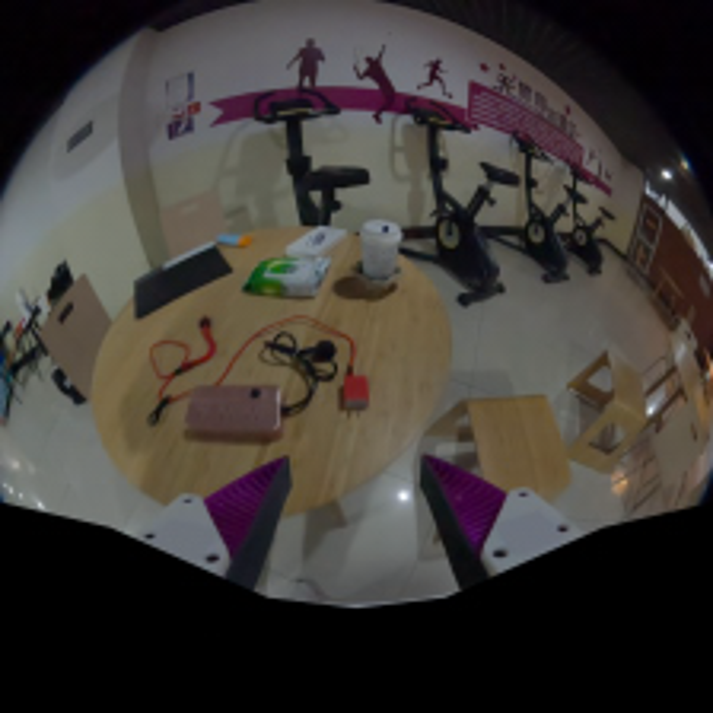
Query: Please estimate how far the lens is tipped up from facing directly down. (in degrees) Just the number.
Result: 41
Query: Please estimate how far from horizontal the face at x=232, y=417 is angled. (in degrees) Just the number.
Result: 3
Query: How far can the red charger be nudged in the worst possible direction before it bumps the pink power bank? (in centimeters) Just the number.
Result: 9.7
